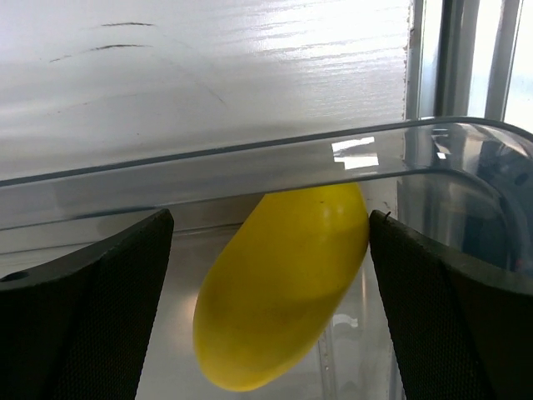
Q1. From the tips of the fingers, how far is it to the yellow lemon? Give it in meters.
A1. Around 0.027 metres

